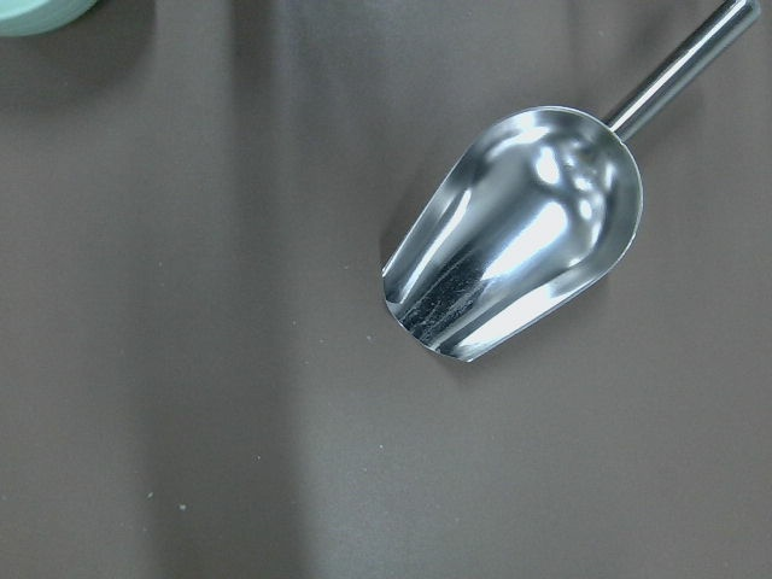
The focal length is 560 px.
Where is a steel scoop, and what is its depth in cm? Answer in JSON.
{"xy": [513, 230], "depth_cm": 30.4}
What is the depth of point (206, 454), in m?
0.317
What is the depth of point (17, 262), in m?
0.311
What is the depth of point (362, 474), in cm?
31.9
